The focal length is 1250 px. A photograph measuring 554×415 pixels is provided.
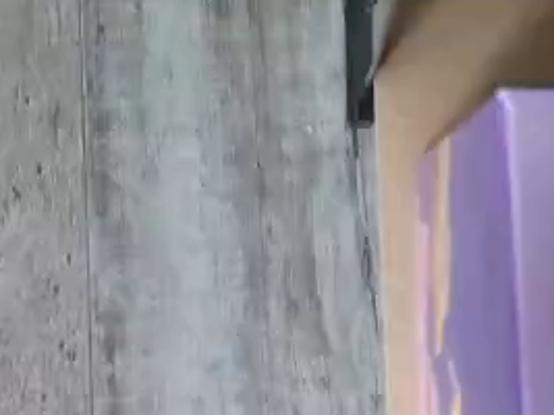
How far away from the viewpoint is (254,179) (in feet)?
1.333

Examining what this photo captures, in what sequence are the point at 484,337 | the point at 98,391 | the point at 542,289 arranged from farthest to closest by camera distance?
the point at 98,391, the point at 484,337, the point at 542,289

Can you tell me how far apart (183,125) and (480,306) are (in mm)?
259

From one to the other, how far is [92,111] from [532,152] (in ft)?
0.954

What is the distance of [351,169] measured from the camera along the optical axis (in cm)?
40.6

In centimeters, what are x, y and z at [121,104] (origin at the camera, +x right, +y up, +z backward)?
(-5.0, 3.3, -40.7)

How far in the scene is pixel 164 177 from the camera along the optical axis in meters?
0.406

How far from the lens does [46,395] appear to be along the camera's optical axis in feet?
1.324

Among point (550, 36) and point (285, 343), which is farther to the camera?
point (285, 343)

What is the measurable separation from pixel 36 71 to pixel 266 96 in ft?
0.244

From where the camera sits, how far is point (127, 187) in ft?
1.333

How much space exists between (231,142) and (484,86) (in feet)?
0.341

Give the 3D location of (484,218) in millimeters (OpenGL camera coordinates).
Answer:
(26, -1, -154)

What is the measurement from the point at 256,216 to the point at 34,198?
7.1 cm

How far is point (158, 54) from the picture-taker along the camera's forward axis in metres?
0.408

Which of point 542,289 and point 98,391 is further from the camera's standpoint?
point 98,391

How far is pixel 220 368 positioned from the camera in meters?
0.404

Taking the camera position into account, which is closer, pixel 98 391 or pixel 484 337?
pixel 484 337

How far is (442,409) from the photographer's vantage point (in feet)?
0.681

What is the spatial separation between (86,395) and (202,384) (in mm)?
36

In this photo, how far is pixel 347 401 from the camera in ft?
1.322

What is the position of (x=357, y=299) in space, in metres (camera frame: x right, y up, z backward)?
(0.026, -0.030, -0.405)

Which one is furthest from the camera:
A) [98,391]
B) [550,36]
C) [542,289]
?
[98,391]
